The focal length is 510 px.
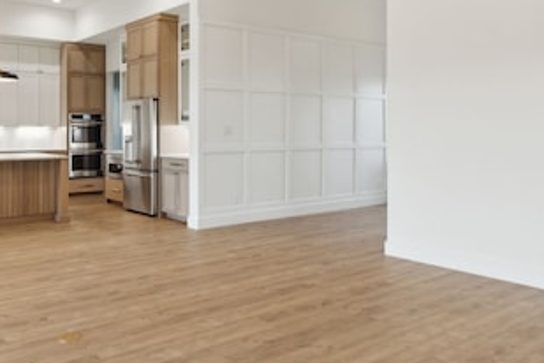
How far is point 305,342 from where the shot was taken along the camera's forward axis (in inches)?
131

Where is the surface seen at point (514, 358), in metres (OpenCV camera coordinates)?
(1.35, 1.00, 3.36)

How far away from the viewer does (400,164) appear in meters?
5.61

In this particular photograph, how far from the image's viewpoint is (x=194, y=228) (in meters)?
6.64

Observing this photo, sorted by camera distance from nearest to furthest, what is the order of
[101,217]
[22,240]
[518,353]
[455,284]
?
[518,353], [455,284], [22,240], [101,217]

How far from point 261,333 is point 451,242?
2631 millimetres

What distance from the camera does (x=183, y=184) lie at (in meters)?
7.02

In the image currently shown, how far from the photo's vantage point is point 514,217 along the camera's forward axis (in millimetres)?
4938

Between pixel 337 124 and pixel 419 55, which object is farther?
pixel 337 124

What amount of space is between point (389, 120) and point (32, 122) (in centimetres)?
673

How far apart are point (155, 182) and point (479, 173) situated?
4.27m

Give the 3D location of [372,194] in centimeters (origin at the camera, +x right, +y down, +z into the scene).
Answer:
(161, 18, 910)

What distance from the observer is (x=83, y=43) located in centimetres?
927

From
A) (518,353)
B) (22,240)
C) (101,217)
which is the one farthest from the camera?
(101,217)

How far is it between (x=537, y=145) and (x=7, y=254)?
5105 millimetres

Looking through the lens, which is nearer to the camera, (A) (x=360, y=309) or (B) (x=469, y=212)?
(A) (x=360, y=309)

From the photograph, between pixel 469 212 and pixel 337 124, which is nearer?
pixel 469 212

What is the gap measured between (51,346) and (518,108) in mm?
4221

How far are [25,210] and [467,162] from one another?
5.47 meters

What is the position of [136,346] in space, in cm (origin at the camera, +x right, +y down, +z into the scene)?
(-84, 99, 309)

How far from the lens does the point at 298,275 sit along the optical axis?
478cm

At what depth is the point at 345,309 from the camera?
3.99m

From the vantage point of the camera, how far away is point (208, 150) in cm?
667
